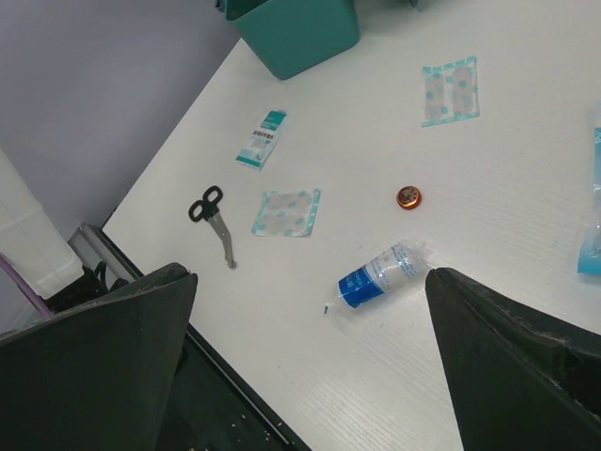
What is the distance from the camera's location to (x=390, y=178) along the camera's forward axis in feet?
1.520

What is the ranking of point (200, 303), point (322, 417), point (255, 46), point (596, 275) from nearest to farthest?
point (596, 275) → point (322, 417) → point (200, 303) → point (255, 46)

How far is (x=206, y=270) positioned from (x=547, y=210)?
1.345 ft

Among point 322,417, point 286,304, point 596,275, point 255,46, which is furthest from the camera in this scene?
point 255,46

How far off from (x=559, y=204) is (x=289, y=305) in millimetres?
293

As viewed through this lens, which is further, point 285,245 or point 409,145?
point 285,245

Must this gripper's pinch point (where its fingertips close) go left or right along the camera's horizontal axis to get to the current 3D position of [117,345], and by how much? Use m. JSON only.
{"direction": "left", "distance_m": 0.045}

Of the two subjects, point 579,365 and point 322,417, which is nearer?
point 579,365

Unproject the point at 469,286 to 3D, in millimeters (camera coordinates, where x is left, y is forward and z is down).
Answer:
(-49, 114, 17)

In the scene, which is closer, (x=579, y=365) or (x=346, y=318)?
(x=579, y=365)

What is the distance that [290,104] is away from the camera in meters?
0.603

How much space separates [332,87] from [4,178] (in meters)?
0.403

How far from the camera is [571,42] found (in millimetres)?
417

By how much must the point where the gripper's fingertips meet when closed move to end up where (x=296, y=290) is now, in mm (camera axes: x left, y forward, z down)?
(8, 318, 57)

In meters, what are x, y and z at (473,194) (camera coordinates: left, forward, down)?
(-0.177, 0.405, -0.031)

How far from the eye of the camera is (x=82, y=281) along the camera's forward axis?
0.466 metres

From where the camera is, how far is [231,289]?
517 mm

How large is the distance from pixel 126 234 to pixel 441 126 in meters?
0.516

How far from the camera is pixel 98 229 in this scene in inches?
28.85

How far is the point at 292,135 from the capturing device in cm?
57.4

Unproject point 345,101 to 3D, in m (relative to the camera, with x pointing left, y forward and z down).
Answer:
(-0.062, 0.549, -0.168)

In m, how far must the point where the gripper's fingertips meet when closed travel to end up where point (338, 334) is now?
0.289

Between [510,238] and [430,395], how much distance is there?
162 millimetres

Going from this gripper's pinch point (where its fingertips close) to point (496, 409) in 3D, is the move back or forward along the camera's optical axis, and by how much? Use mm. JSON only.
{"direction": "back", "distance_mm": 57}

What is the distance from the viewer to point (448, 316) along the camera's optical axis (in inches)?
4.96

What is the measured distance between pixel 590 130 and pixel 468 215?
0.454 ft

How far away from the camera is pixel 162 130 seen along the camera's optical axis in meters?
0.778
